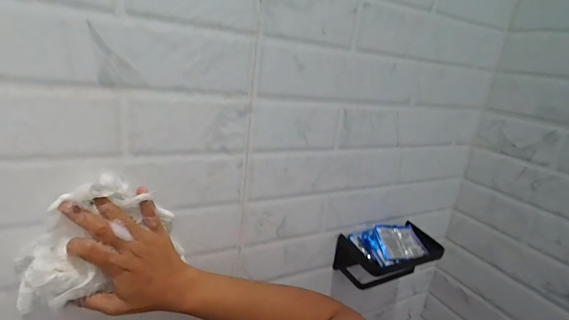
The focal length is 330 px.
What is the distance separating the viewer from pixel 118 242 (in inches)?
14.24

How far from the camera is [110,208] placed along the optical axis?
37.1cm

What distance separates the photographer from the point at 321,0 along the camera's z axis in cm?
43.0

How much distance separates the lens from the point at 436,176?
0.69m

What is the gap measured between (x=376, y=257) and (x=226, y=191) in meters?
0.27

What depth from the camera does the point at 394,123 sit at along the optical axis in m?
0.57

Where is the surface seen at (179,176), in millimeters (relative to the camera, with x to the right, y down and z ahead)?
(-134, 20, 416)

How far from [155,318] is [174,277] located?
0.11m

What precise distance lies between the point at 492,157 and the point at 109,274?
0.69 metres

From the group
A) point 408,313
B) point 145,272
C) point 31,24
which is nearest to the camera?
point 31,24

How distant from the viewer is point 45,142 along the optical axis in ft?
1.10

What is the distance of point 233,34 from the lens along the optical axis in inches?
15.28

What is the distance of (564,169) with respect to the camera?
21.30 inches

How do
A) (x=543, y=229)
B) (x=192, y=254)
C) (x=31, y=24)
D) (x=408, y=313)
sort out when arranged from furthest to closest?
(x=408, y=313)
(x=543, y=229)
(x=192, y=254)
(x=31, y=24)

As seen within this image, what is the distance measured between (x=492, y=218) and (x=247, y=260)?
50.1 cm

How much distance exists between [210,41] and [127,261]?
0.27 metres

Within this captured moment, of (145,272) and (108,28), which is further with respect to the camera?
(145,272)

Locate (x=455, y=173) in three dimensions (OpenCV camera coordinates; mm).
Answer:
(363, 28, 693)

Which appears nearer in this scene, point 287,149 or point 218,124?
point 218,124

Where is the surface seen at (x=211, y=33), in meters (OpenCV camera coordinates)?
(-0.084, -0.145, 0.377)

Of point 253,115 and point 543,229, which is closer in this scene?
point 253,115

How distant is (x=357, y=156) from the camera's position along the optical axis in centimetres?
54.8

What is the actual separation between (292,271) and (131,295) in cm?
26.6
